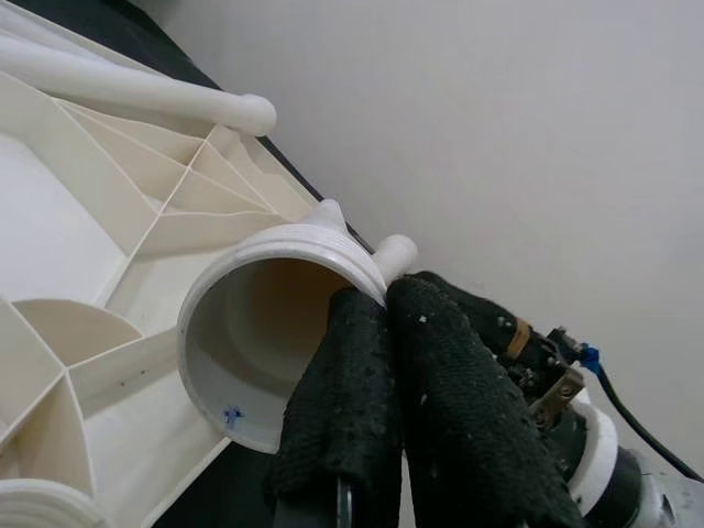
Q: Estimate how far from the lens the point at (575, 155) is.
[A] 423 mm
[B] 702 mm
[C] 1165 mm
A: [B]
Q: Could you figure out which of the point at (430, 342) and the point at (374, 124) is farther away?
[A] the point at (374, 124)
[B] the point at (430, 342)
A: [A]
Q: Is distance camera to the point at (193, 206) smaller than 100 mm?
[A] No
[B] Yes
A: [A]
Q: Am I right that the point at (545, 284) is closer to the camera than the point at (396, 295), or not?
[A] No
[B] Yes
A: [A]
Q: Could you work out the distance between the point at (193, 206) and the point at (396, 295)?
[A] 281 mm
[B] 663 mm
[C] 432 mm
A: [A]
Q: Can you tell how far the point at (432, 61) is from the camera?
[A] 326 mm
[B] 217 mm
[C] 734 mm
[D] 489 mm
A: [C]
